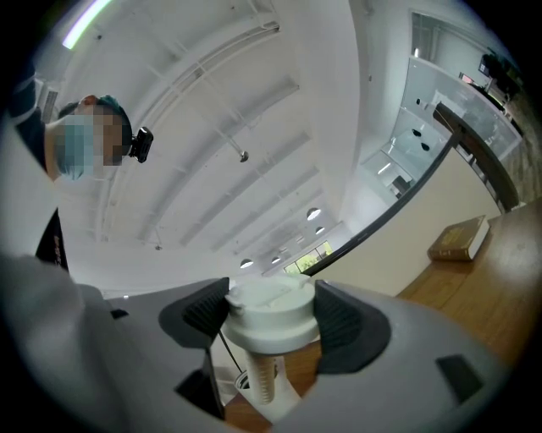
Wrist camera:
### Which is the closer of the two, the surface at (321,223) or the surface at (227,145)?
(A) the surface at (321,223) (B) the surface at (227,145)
(B) the surface at (227,145)

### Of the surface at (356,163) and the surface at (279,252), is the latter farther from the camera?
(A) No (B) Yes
(B) Yes

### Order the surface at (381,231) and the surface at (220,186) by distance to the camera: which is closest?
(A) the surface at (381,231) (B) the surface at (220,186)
(A) the surface at (381,231)

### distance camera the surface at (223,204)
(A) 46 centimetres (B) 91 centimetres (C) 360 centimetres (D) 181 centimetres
(C) 360 centimetres

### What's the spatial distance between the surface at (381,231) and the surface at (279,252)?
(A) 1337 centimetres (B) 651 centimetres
(B) 651 centimetres

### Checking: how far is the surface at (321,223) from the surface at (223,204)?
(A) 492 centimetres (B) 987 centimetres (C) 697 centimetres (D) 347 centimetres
(A) 492 centimetres

